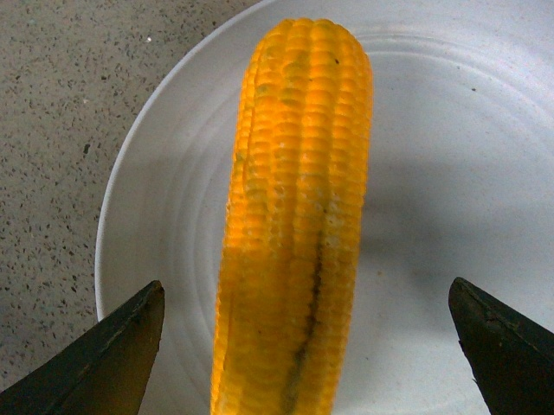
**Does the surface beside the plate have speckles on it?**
Yes, it's speckled

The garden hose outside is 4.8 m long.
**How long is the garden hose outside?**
The garden hose is 4.8 m long.

**Tell me the sideways distance I'd have to cover to line up with the pale plate at x=434, y=174. Measure in inches. Answer in a sentence.**
Lining my fingers up with the pale plate at x=434, y=174 takes a sideways move of 2.3 inches right.

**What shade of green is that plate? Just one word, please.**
White

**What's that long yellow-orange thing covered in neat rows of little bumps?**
An ear of corn

